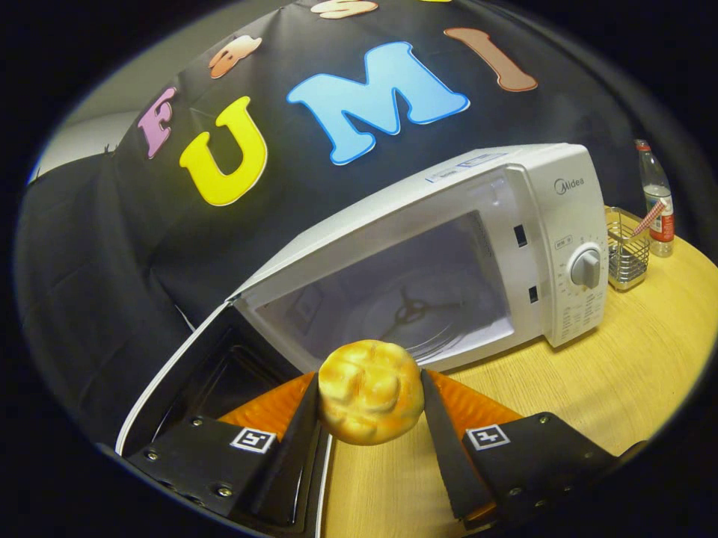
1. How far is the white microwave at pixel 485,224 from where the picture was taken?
about 171 millimetres
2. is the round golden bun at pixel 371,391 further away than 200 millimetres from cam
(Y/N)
N
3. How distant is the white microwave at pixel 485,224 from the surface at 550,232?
about 54 millimetres
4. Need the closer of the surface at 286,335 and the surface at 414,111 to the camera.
the surface at 286,335
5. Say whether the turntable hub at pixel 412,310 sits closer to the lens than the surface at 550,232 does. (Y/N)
N
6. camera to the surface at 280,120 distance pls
about 477 millimetres
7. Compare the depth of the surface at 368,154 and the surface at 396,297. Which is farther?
the surface at 368,154
